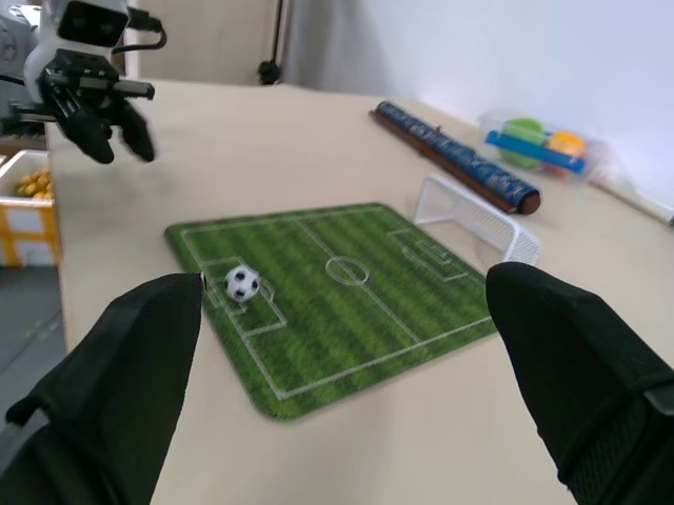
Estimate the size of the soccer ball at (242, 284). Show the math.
True span: about 2.4 cm
Opposite edges: (242, 265), (242, 301)
Span in pixels = 301 - 265 = 36 px
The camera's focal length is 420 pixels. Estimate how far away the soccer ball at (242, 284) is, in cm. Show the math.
Distance = focal length * true span / span in pixels = 420 * 2.4 / 36 = 28.0 cm
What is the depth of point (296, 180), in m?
0.480
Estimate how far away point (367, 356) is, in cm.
26.1
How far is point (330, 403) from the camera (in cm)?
22.7
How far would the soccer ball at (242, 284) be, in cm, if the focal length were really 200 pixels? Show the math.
Distance = focal length * true span / span in pixels = 200 * 2.4 / 36 = 13.3 cm
